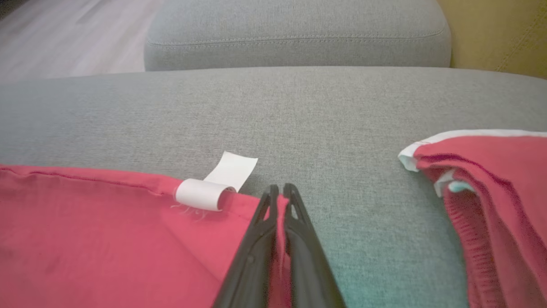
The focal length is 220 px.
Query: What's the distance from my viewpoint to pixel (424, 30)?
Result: Pixel (424, 30) sits about 0.348 metres away.
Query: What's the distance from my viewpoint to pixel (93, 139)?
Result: Pixel (93, 139) sits about 0.194 metres away.
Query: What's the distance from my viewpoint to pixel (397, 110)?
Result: Pixel (397, 110) sits about 0.195 metres away.
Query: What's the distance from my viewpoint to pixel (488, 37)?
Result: Pixel (488, 37) sits about 0.324 metres away.
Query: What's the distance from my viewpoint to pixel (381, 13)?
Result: Pixel (381, 13) sits about 0.354 metres away.
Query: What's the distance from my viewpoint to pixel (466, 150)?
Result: Pixel (466, 150) sits about 0.112 metres away.
